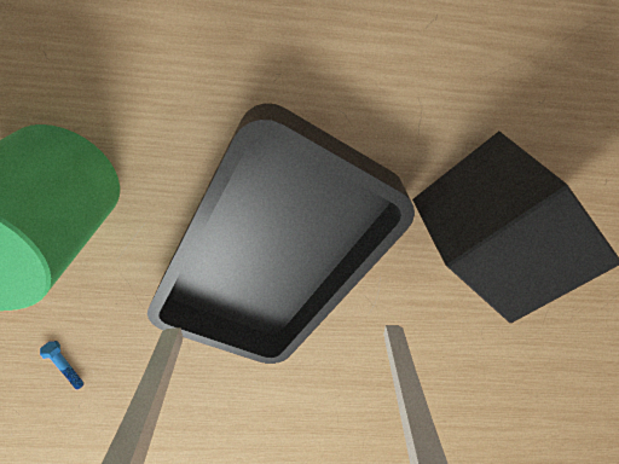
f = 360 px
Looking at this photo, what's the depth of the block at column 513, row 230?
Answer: 11.9 cm
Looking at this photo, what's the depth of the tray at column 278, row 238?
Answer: 17.4 cm
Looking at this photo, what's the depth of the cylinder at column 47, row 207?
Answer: 11.6 cm
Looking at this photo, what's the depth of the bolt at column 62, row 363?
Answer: 22.2 cm
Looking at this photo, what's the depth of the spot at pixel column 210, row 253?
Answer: 17.8 cm
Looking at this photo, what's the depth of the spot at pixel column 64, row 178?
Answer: 12.6 cm
